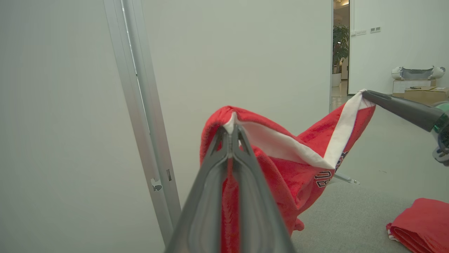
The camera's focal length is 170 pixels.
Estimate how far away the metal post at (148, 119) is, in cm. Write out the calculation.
Real size ≈ 7.5 cm
Edges: (131, 123), (163, 117)
Apparent size = √((163 − 131)² + (123 − 117)²) = 33 px
Distance from the camera = focal length × real size ÷ apparent size = 170 × 7.5 ÷ 33 = 38.6 cm
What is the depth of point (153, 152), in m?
0.431
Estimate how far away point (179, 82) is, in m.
0.459
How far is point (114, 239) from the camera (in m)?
0.387
